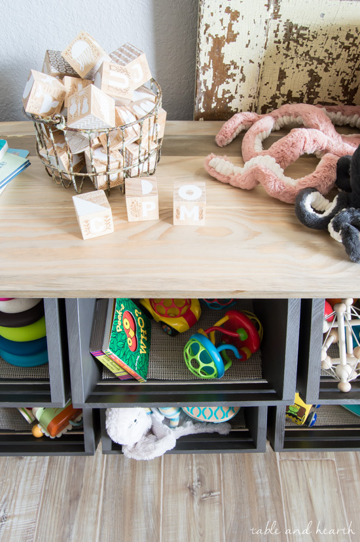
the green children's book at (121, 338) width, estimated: 0.15 m
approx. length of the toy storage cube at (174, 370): 0.39 m
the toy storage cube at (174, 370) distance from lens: 1.27 m
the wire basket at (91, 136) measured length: 0.20 m
